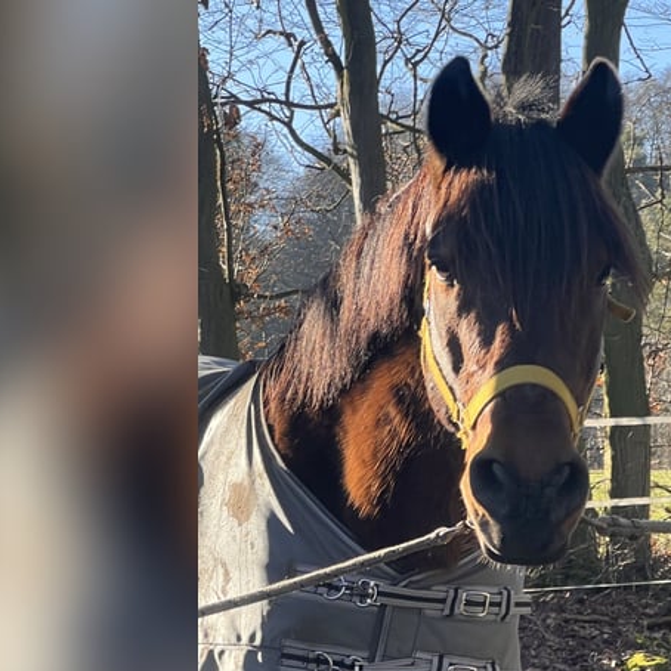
Question: What is the distance between the camera and the lead rope @ (x=337, y=569)? Measure in m. A rough figure will do. Number only.
Answer: 2.1

Question: So how far away from us is the grey horse blanket @ (x=340, y=630) in this picture? Measure in m. A rough figure will do. Number only.
Answer: 2.3

